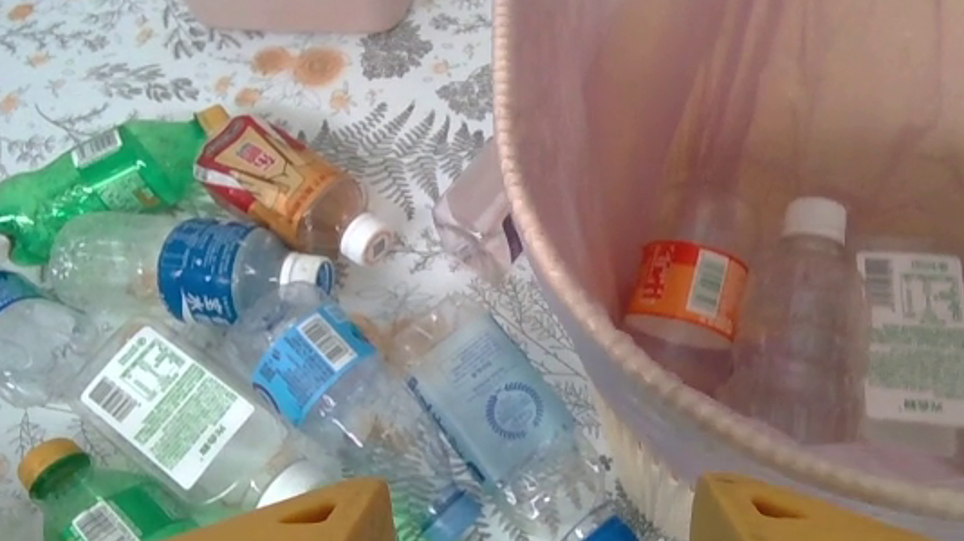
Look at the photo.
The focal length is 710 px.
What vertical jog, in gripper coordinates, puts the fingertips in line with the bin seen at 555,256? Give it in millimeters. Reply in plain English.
The TCP, moving up or down in gripper coordinates to center on the bin seen at 555,256, needs to go 22mm up.

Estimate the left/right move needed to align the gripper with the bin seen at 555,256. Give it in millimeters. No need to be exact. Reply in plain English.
Measured left/right from the fingertips, the bin seen at 555,256 sits 2mm right.

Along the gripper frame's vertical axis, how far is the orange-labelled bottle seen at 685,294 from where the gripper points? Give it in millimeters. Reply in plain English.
The TCP, moving up or down in the gripper's own frame to center on the orange-labelled bottle seen at 685,294, needs to go 105mm down.

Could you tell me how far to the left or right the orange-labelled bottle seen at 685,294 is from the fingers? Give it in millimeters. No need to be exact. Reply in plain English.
Seen from the wrist camera, the orange-labelled bottle seen at 685,294 is offset from the fingertips by 73mm right.

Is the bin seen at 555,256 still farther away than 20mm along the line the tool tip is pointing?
yes

